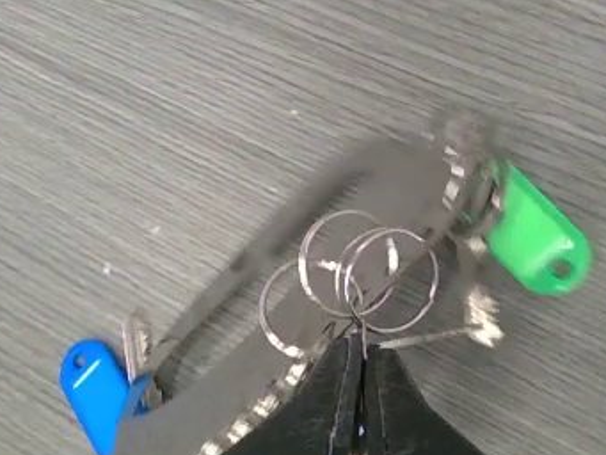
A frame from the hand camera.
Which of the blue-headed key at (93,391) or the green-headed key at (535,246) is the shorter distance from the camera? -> the green-headed key
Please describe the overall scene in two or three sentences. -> A dark gripper reaches in from the bottom edge towards several thin metal rings above a grey surface. A long grey item with pale, shiny segments along its edge lies beneath the rings, with brightly coloured plastic tags at either end. Parts of the image are blurred.
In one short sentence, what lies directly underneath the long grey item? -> The long grey item lies on a grey, flat surface.
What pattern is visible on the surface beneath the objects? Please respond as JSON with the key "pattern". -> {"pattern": "streaked wood grain"}
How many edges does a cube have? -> Twelve edges
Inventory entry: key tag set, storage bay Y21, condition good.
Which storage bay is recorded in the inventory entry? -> Bay Y21
